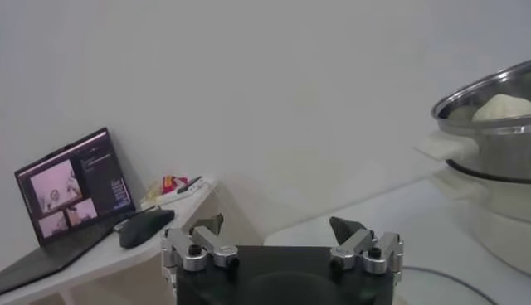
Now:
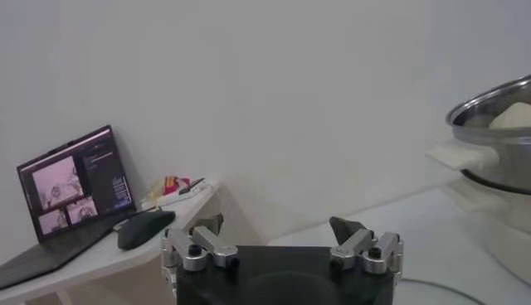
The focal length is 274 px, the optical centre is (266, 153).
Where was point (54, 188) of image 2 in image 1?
[53, 192]
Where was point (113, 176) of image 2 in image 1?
[111, 177]
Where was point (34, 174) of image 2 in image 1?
[32, 178]
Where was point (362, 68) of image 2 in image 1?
[352, 64]
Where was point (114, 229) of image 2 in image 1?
[114, 230]
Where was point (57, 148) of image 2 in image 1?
[54, 152]
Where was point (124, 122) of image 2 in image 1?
[120, 123]
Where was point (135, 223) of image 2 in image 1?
[135, 222]
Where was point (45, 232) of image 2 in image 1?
[45, 235]
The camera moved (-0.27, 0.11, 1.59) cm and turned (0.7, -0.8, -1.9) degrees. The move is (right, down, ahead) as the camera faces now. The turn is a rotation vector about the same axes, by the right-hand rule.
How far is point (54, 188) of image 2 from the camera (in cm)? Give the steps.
Same point in image 1: (53, 192)
Lens distortion: small
With the camera's turn undone = (53, 192) rotated by (-0.7, 0.8, 1.9) degrees = (58, 188)
Disparity in x = 58 − 54 = 4 px, too small to triangulate
Depth by eye ≈ 78.2 cm
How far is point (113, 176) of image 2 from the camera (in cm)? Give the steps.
Same point in image 1: (111, 177)
Lens distortion: small
With the camera's turn undone = (111, 177) rotated by (-0.7, 0.8, 1.9) degrees = (115, 175)
Disparity in x = 115 − 113 = 2 px, too small to triangulate
Depth by eye ≈ 74.3 cm
